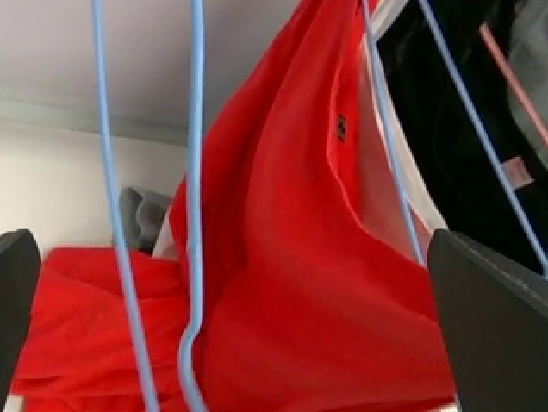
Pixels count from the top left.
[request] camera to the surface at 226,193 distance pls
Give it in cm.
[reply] Its depth is about 53.1cm.
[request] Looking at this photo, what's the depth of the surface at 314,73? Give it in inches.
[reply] The surface at 314,73 sits about 17.0in away.
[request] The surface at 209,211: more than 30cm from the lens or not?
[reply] yes
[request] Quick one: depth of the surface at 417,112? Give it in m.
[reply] The surface at 417,112 sits about 0.512m away.
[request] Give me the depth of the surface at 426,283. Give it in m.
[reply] 0.341m or so.
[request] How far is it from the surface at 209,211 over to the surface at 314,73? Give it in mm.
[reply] I get 163mm.
